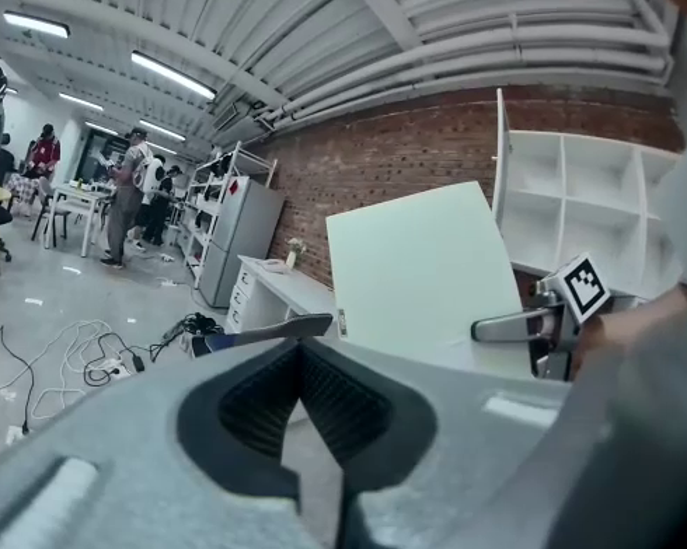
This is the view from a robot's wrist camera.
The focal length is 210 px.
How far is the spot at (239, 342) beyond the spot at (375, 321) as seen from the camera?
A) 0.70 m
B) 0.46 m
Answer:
B
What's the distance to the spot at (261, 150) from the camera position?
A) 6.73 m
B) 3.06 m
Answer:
B
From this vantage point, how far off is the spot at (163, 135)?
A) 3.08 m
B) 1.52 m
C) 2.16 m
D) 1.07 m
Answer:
A
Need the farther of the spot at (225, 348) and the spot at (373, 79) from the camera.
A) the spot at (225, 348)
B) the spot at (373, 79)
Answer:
B
